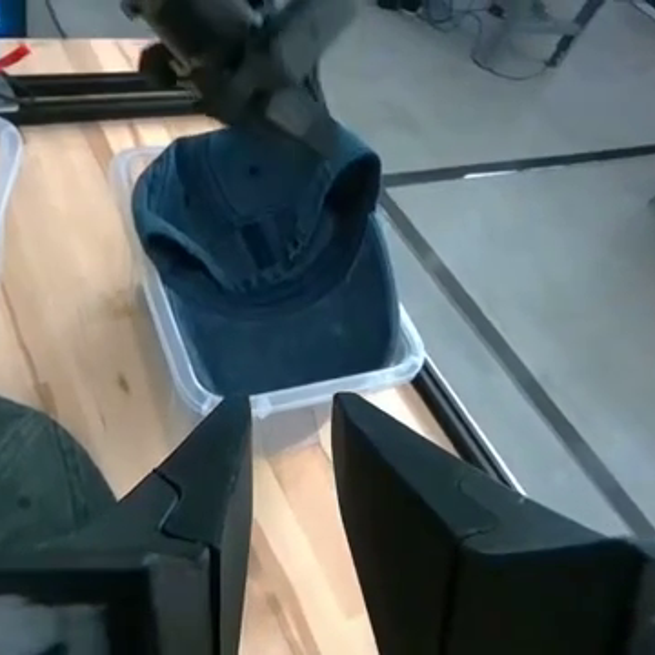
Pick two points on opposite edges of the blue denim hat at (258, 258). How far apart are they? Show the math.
Actual size ~ 16.9 cm
Endpoints: (158, 271), (382, 243)
Apparent size = sqrt((382 - 158)**2 + (271 - 243)**2) = 226 px
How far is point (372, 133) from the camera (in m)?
2.482
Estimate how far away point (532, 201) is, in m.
2.482
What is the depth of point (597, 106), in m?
3.186
